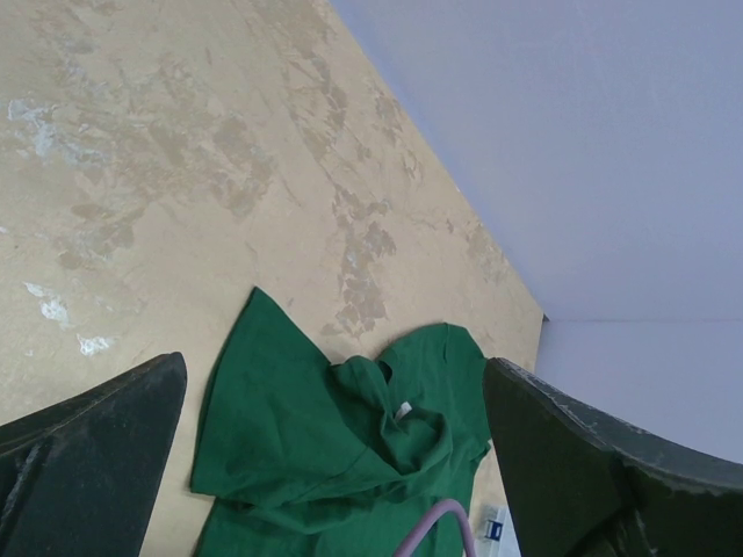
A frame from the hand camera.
Q: How much further along its pointing direction must the tool tip go to reach the level of the green cloth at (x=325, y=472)? Give it in centimetres.
A: Approx. 8.5 cm.
Q: sideways move needed to align with the green cloth? Give it in centimetres.
A: Left: 2.1 cm.
